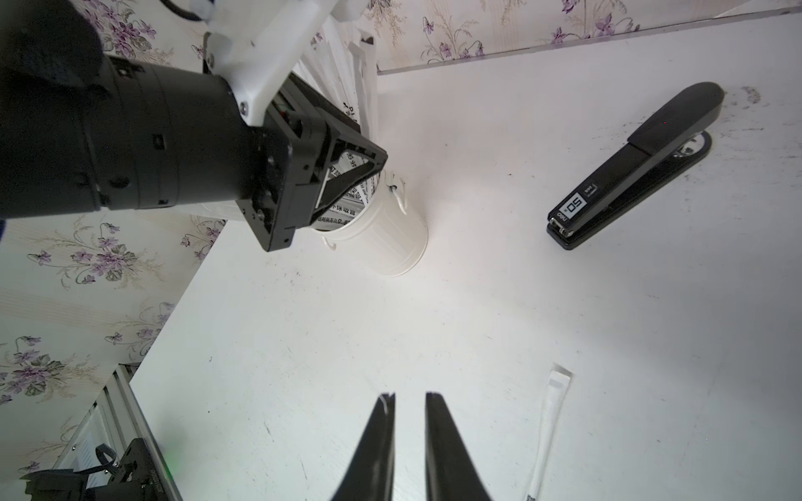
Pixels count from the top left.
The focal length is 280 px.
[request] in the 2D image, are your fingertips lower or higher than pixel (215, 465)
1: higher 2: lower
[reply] 1
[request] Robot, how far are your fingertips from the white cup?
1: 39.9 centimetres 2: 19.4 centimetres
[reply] 2
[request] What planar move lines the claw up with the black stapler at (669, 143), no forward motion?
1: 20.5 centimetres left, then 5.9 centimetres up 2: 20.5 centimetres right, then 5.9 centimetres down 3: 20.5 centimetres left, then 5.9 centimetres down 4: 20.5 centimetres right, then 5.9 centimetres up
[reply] 4
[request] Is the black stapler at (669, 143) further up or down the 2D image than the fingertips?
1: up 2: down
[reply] 1
